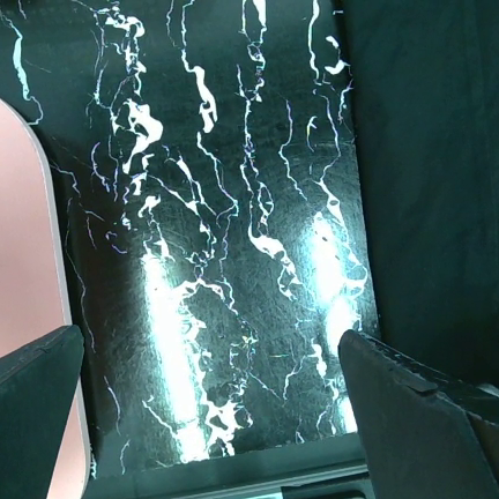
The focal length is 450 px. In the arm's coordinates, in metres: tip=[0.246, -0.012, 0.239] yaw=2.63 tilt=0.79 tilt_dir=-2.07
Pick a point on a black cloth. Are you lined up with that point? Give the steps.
Black cloth: pixel (470, 86)
Going straight down, the gripper lands at: (216, 283)
Error right in the image ≈ 0.201 m
Error up in the image ≈ 0.162 m
Image right, in the arm's axes = (cos(yaw), sin(yaw)) = (cos(2.63), sin(2.63)) = (-0.872, 0.490)
Image up, in the arm's axes = (-sin(yaw), cos(yaw)) = (-0.490, -0.872)
Move = error right * image right + error up * image up = 0.201 * (-0.872, 0.490) + 0.162 * (-0.490, -0.872) = (-0.255, -0.043) m
New position = tip + move = (0.246, -0.012) + (-0.255, -0.043) = (-0.009, -0.055) m
Distance to move = sqrt((-0.255)^2 + (-0.043)^2) = 0.259 m
Lined up (within 0.02 m)? 0.259 >= 0.02, so no
